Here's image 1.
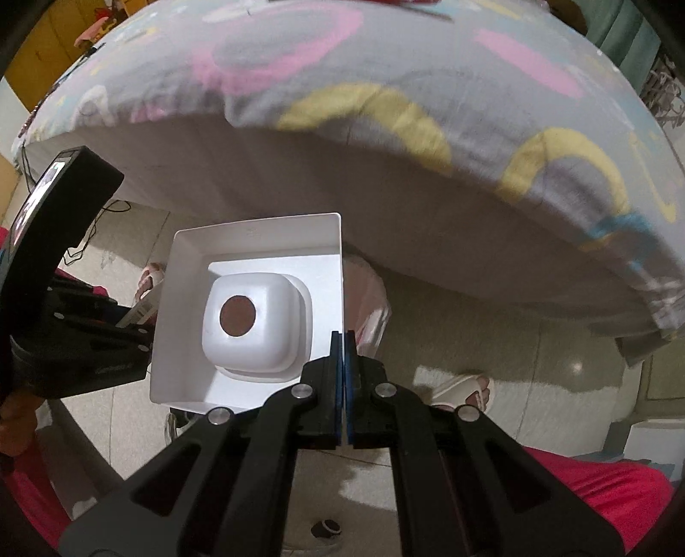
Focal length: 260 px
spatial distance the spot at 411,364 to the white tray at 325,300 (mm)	384
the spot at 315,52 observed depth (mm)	99
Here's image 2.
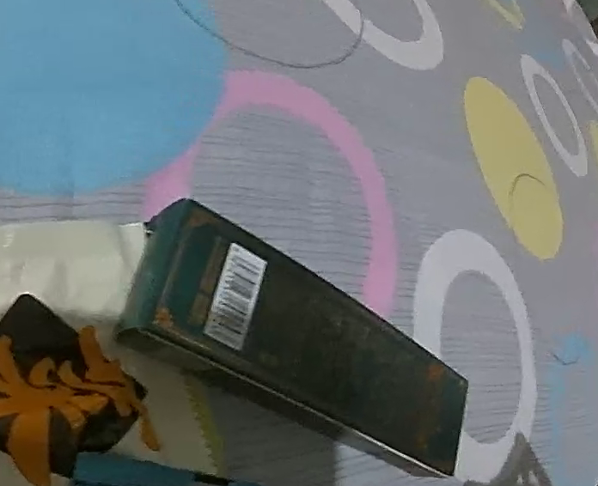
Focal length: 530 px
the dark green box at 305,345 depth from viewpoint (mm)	133
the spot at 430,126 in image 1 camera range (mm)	102
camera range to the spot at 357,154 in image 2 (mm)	199
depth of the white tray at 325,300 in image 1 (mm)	158
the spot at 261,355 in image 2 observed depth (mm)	124
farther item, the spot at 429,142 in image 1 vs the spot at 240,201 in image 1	spot at 240,201 in image 1
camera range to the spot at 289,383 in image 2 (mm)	127
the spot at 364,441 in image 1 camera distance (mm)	64
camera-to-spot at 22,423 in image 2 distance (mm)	87
